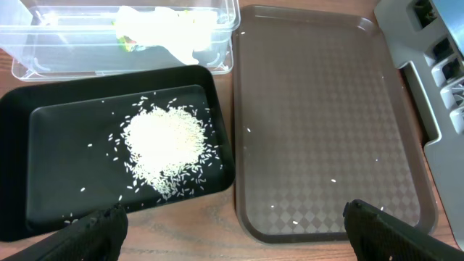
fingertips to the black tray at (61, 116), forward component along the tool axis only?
Around 23.6 centimeters

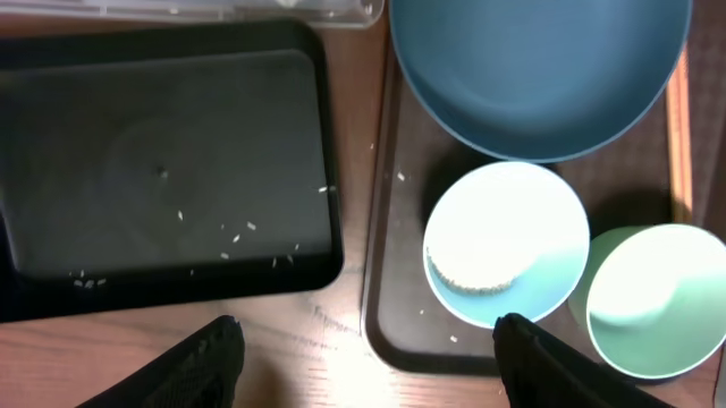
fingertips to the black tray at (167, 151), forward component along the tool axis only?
Around 20.1 centimeters

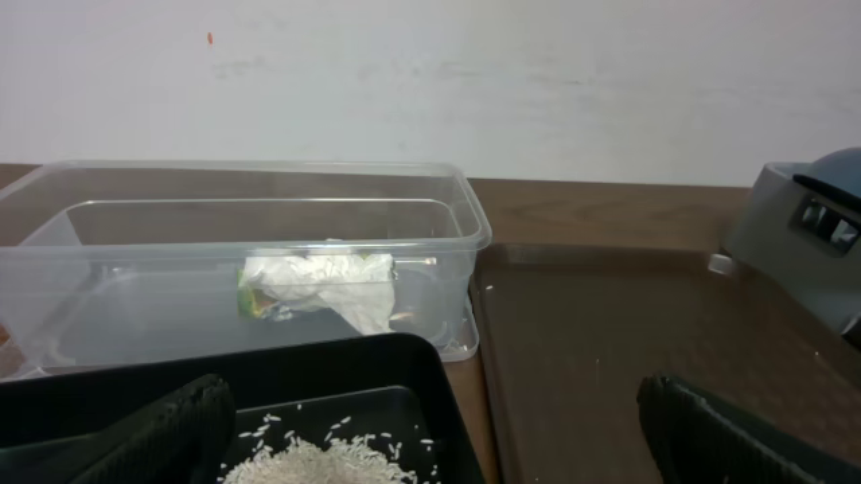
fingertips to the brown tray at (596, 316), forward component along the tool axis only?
Around 24.0 centimeters

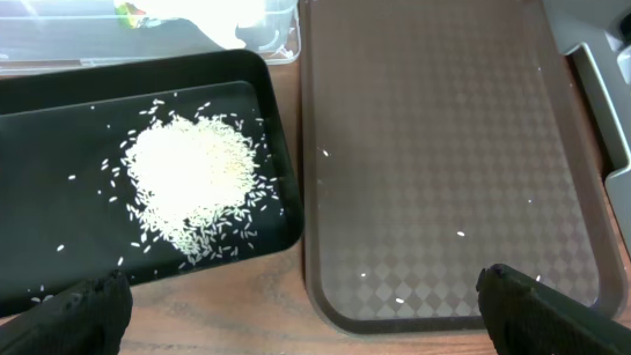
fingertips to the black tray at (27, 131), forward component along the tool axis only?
Around 23.6 centimeters

